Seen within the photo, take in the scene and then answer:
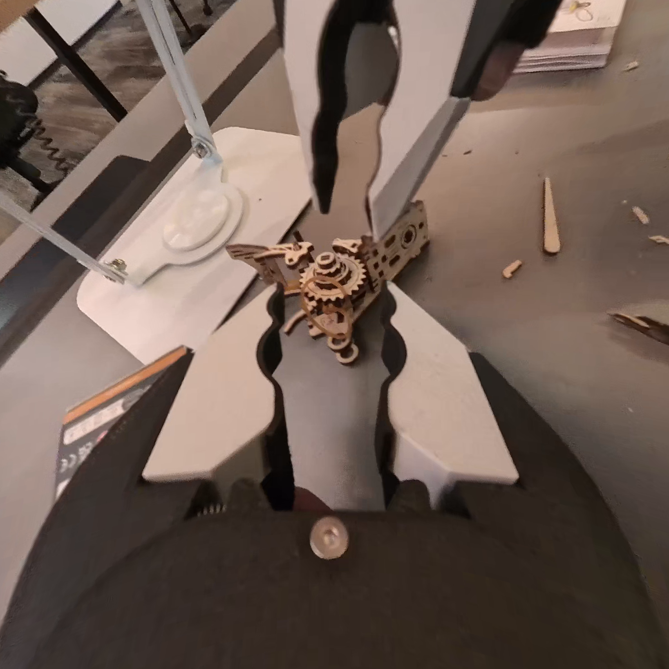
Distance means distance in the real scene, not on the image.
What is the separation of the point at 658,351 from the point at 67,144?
320.5cm

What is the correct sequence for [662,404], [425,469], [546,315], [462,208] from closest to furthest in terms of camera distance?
[425,469] → [662,404] → [546,315] → [462,208]

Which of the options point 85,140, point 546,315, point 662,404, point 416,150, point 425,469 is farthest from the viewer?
point 85,140

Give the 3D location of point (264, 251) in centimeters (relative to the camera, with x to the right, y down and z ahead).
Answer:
(-3.9, -4.6, 17.1)

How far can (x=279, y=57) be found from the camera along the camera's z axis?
13.70 inches

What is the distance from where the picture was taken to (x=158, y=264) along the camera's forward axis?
255mm

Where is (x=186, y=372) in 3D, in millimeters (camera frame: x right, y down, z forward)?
(-40, 10, 86)

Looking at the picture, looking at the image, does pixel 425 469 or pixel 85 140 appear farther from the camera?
pixel 85 140

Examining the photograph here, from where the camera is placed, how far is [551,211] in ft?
0.570

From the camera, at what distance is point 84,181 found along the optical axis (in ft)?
1.222

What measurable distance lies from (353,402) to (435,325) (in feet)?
0.267

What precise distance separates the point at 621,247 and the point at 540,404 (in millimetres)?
94

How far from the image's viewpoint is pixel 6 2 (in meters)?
0.112

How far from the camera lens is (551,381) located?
0.483 ft

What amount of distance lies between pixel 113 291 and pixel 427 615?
0.308 m

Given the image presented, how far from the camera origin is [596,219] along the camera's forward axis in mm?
169

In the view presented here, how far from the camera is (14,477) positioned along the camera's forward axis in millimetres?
223

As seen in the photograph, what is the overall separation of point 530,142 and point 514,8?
155mm

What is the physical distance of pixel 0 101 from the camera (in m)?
1.094

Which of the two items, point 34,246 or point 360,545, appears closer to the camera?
point 360,545

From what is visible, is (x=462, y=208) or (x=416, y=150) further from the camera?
(x=462, y=208)

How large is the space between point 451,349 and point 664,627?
0.120 m

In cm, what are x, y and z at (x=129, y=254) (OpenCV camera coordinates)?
(-18.4, -7.2, 27.7)
